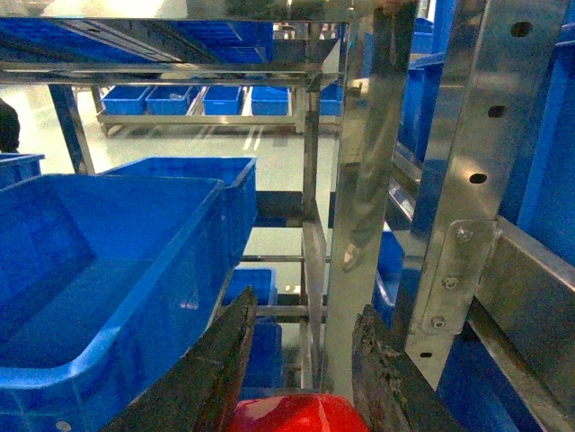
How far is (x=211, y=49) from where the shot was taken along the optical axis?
586 millimetres

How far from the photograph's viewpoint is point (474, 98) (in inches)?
9.29

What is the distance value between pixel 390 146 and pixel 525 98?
9.7 cm

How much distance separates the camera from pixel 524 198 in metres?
0.29

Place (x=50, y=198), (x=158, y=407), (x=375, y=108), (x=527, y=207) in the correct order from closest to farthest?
(x=158, y=407), (x=375, y=108), (x=527, y=207), (x=50, y=198)

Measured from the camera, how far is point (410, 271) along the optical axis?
334 millimetres

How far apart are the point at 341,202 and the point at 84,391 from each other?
20.3 cm

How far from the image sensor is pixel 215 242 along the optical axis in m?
0.55

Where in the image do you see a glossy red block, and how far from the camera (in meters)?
(296, 415), 0.078 meters

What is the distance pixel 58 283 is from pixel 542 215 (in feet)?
2.18

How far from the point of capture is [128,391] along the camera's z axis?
280 mm

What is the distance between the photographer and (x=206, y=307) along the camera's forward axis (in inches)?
20.21

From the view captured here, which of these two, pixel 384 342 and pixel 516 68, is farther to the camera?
pixel 516 68

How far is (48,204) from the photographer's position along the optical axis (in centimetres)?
60.6

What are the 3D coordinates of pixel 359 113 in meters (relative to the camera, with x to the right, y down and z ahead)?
(0.041, -0.069, 0.219)

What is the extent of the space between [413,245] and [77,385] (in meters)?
0.27

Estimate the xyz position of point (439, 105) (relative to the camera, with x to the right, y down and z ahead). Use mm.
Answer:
(110, -91, 267)

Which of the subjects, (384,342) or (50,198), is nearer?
(384,342)
